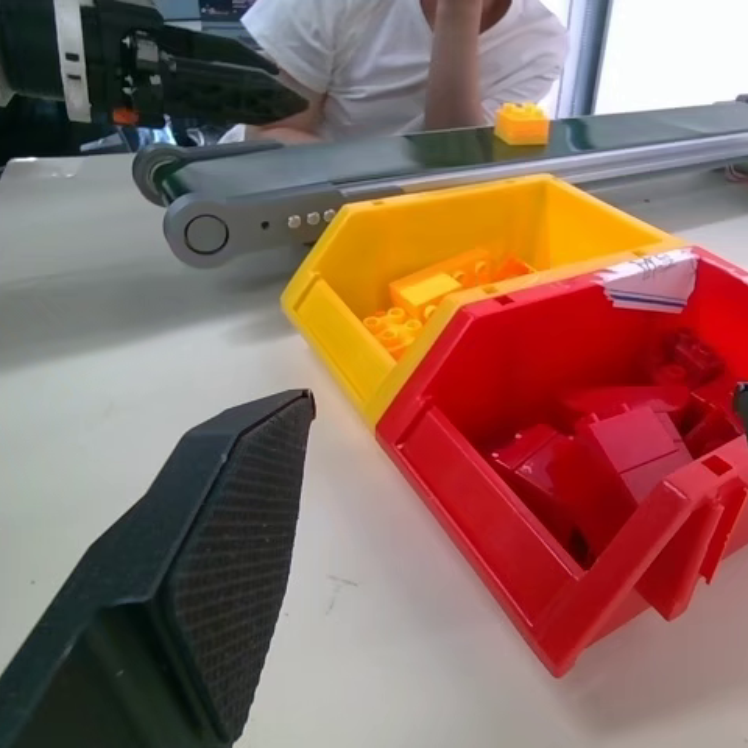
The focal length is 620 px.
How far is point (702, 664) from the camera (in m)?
0.203
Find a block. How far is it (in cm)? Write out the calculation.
Location: (522, 123)
Endpoints: (496, 124), (549, 124)
Apparent span = 549 − 496 = 53 px
True span ≈ 4.2 cm
Distance = focal length × true span / apparent span = 620 × 4.2 / 53 = 49.1 cm
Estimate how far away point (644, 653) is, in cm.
20.6
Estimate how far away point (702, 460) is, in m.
0.180
